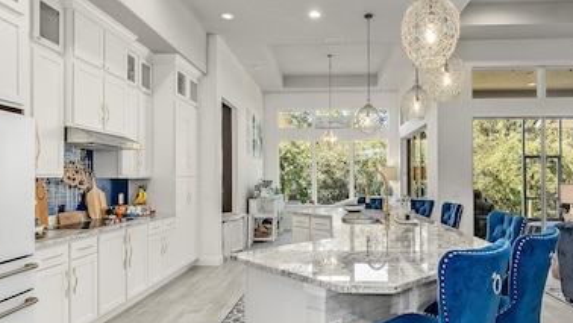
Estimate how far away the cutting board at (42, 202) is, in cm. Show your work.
Edges: (41, 178), (41, 226)
Physical size ≈ 39.6 cm
Size in pixels = 226 - 178 = 48 px
Focal length ≈ 410 px
Depth = focal length · physical size / size in pixels = 410 · 39.6 / 48 = 338.2 cm
